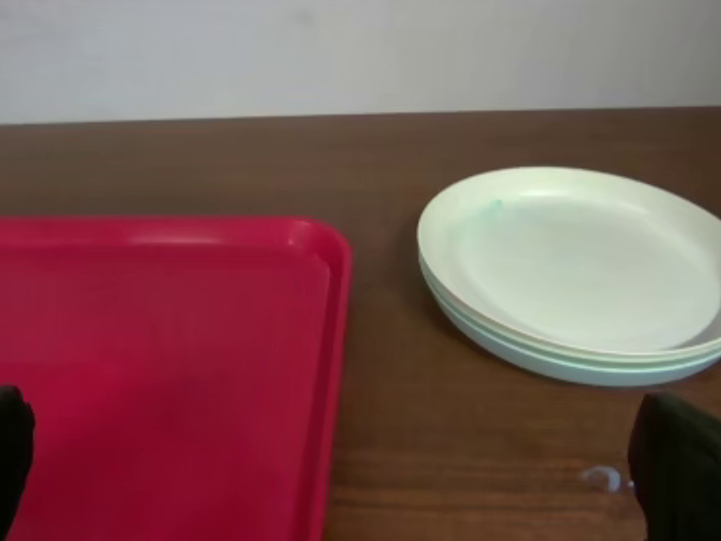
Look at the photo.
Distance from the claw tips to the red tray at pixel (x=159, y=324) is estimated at 11.5 inches.
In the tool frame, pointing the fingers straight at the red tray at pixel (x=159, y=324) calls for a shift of 3.9 inches left and 6.0 inches down.
